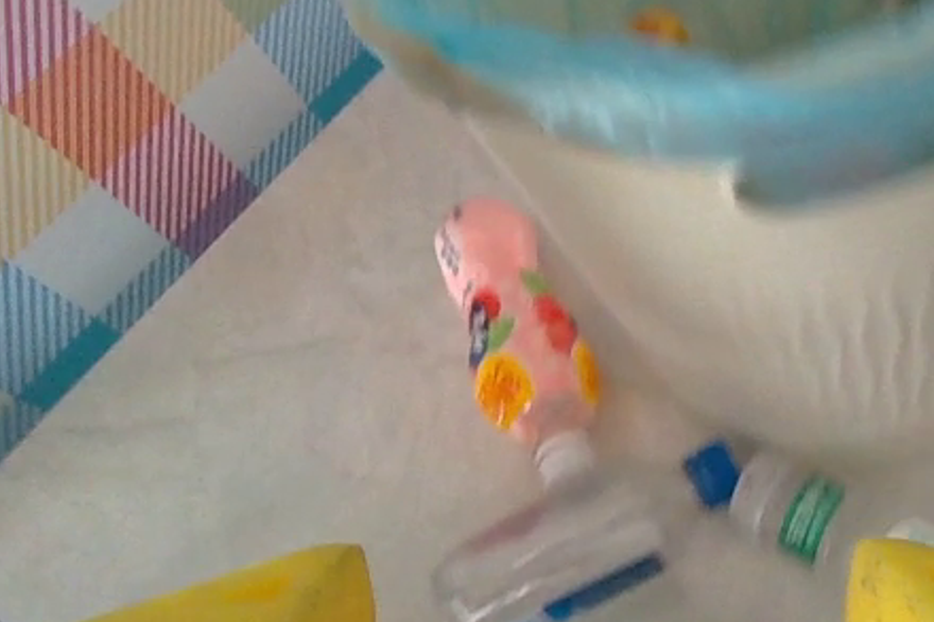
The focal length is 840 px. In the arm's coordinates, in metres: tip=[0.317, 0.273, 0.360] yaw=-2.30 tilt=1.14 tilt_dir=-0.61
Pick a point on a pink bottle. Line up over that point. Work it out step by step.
Pink bottle: pixel (514, 342)
Where the gripper would land: below the picture
Offset right in the picture ≈ -0.119 m
Offset up in the picture ≈ 0.222 m
Picture right, in the arm's axes = (cos(yaw), sin(yaw)) = (cos(-2.30), sin(-2.30)) = (-0.666, -0.746)
Picture up, in the arm's axes = (-sin(yaw), cos(yaw)) = (0.746, -0.666)
Move = offset right × picture right + offset up × picture up = -0.119 × (-0.666, -0.746) + 0.222 × (0.746, -0.666) = (0.245, -0.059) m
Target = tip + move = (0.317, 0.273) + (0.245, -0.059) = (0.562, 0.214) m
Distance to move = √(0.245² + (-0.059)²) = 0.252 m
Lined up before the move (within 0.02 m)? 0.252 ≥ 0.02, so no
